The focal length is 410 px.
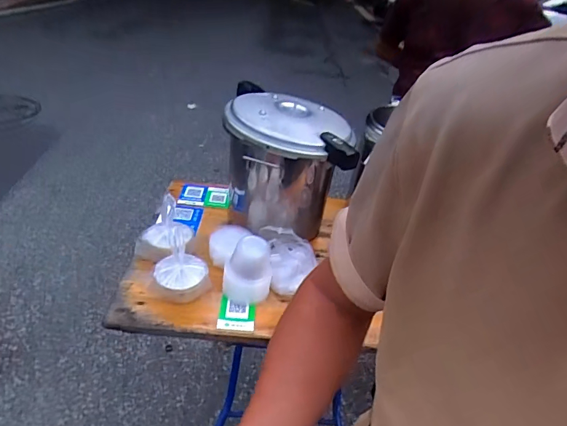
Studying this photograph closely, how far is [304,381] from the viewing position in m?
0.449

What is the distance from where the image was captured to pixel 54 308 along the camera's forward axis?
1.848m

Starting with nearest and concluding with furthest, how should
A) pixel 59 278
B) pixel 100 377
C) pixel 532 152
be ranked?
pixel 532 152, pixel 100 377, pixel 59 278

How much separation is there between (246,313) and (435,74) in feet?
2.562

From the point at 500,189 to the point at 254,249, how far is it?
73.1 centimetres

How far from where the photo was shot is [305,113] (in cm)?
109.3

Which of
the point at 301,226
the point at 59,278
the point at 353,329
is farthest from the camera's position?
the point at 59,278

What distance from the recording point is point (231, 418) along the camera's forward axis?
1.431 metres

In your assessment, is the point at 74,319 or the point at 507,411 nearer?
the point at 507,411

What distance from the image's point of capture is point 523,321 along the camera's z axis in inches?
8.60

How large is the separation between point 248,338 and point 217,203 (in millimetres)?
547

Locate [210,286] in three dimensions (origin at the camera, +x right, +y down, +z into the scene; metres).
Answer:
(-0.176, 0.176, 0.988)

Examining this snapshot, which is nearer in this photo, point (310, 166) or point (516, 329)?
point (516, 329)

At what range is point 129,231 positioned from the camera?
7.831 ft

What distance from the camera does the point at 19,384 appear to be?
152.6 centimetres

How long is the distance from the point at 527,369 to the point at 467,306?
0.043 meters

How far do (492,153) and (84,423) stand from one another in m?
1.637

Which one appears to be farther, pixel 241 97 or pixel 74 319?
pixel 74 319

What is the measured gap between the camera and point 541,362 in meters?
0.215

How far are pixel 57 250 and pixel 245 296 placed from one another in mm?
1616

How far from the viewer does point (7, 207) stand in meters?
2.427

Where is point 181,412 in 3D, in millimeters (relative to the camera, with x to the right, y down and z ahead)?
(-370, 726, 1502)

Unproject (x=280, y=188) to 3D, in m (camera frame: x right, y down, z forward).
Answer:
(-0.008, -0.069, 1.168)
